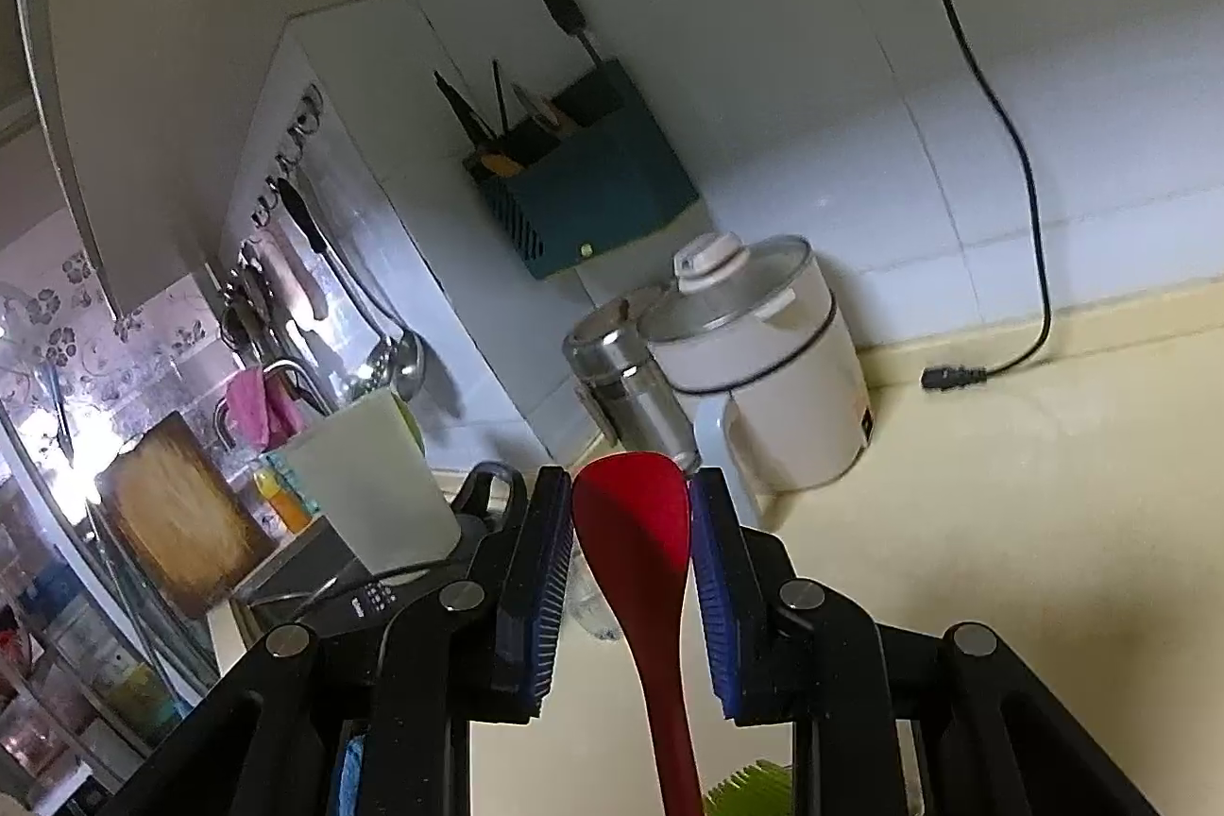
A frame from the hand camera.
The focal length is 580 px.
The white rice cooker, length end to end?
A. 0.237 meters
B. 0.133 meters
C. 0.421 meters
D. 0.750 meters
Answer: A.
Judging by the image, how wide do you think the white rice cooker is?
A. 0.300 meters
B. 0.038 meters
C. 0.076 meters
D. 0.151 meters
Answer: D.
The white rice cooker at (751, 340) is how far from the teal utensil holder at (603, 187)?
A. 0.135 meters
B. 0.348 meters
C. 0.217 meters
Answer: C.
